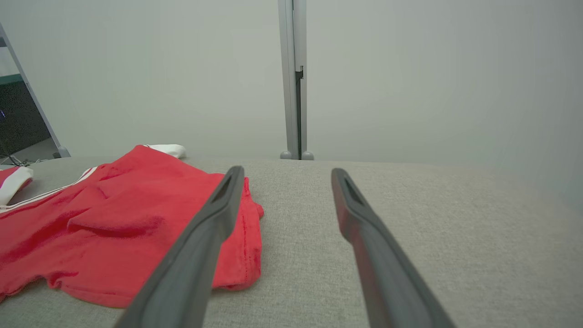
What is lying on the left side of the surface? It is a crumpled piece of red fabric that looks like a garment.
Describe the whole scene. Two dark gripper fingers reach over a pale grey, speckled surface, with crumpled fabric lying to the left. Behind the surface are plain, light-coloured panels with a vertical metal strip between them.
I'd like to know how much farther the spot at 265,155 is than the spot at 280,28 from where the camera is. approximately 7.1 in
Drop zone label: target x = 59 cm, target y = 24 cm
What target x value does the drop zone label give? The label gives a target x of 59 cm.
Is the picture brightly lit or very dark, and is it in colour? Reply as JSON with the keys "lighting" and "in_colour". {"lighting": "bright", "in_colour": true}
please estimate depth for the point at pixel 114,223 approximately 8.9 in
From the camera's point of view, is the spot at 408,24 or the spot at 521,243 farther away? the spot at 408,24
